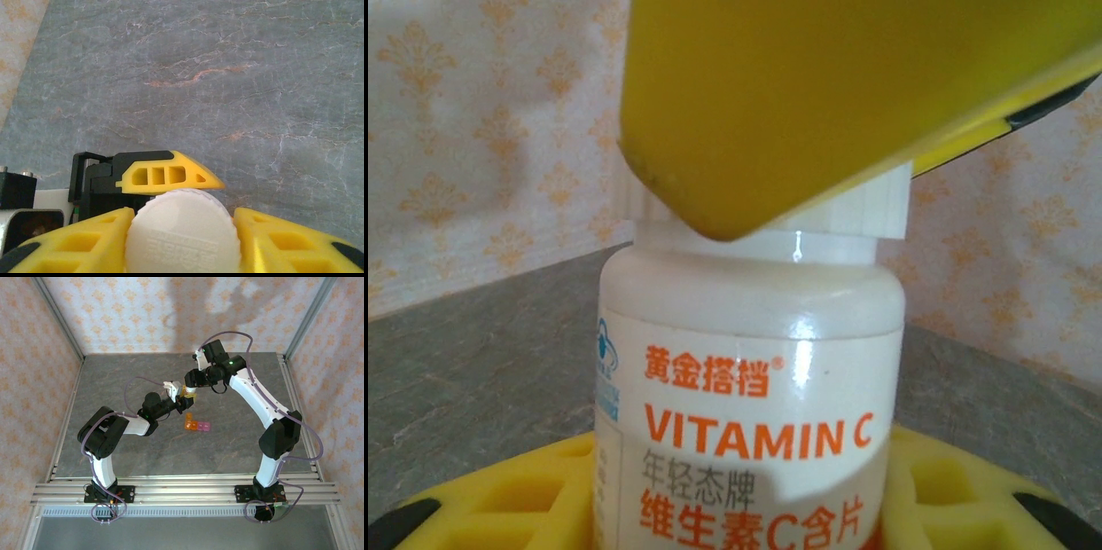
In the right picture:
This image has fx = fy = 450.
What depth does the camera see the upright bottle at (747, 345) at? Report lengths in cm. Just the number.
5.0
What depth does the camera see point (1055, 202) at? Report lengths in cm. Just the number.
51.9
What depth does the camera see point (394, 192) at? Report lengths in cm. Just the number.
39.3
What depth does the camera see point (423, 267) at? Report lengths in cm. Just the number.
43.7
